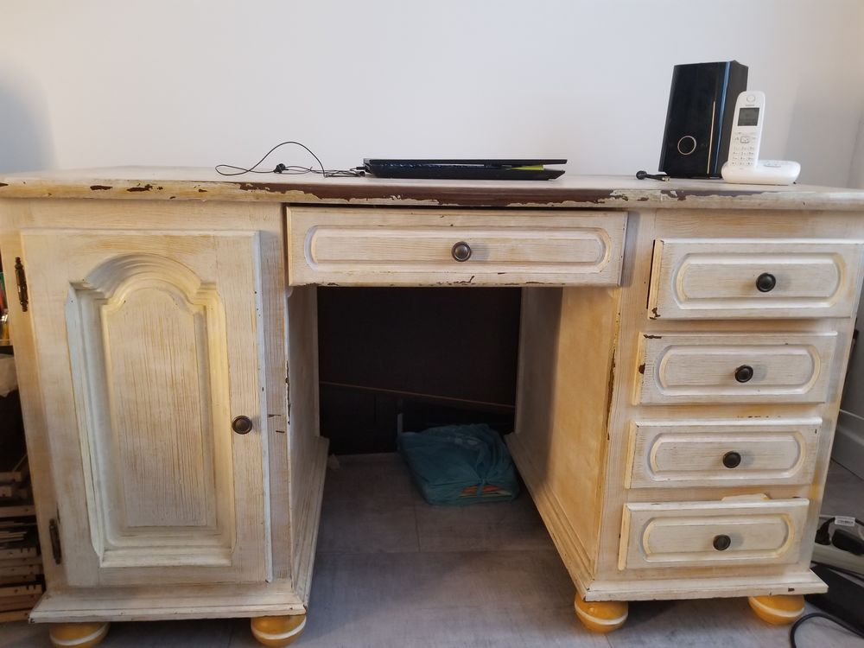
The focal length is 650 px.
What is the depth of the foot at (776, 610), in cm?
115.2
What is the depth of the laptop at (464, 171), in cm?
114.1
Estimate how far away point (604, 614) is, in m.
1.078
